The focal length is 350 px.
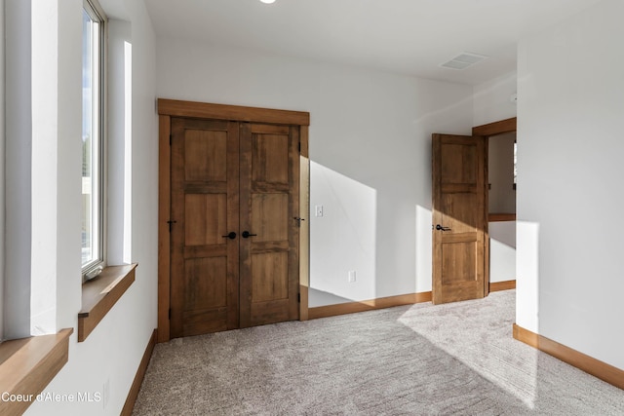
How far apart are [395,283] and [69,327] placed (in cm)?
354

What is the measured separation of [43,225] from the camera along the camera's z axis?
1.02 meters

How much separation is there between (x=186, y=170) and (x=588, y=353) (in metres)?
3.67

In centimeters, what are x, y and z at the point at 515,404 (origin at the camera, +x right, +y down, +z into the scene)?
(128, 124, 218)

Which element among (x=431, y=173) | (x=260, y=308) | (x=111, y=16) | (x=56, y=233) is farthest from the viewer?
(x=431, y=173)

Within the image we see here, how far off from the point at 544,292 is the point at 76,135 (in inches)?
139

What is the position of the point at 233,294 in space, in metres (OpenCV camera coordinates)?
(-0.78, 0.87, 3.46)

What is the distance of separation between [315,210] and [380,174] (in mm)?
937

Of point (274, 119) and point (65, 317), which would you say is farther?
point (274, 119)

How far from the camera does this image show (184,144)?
3.28 metres

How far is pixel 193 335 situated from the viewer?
330cm

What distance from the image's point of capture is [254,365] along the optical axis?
2.70 meters

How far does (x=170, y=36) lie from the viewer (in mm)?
3205

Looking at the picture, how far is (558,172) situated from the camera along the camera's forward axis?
9.43 feet

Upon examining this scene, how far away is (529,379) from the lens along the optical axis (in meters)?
2.51

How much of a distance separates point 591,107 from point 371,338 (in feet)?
8.52

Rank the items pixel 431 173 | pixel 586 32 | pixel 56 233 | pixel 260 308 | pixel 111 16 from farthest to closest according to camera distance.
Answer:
pixel 431 173 → pixel 260 308 → pixel 586 32 → pixel 111 16 → pixel 56 233

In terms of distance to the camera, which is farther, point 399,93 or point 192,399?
point 399,93

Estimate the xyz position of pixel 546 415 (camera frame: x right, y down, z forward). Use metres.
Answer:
(1.41, 1.25, 2.08)

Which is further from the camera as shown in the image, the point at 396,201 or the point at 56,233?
the point at 396,201

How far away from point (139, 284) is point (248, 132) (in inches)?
69.0

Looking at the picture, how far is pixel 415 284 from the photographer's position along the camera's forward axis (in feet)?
14.0

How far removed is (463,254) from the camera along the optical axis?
440 centimetres
